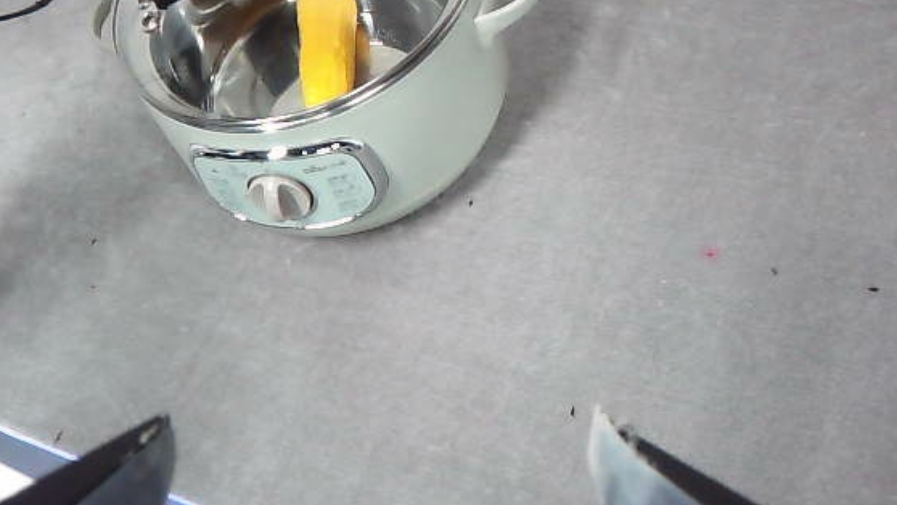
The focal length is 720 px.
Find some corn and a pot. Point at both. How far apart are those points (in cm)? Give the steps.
Corn: at (327, 31), depth ≈ 49.3 cm
Pot: at (415, 119), depth ≈ 42.5 cm
Offset across the image ≈ 9.6 cm
Depth offset = 49.3 - 42.5 = 6.8 cm
Total distance = √(offset across the image² + depth offset²) = √(9.6² + 6.8²) = 11.8 cm
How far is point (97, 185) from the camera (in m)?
0.600
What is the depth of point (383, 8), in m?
0.539
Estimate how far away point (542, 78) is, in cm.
54.3
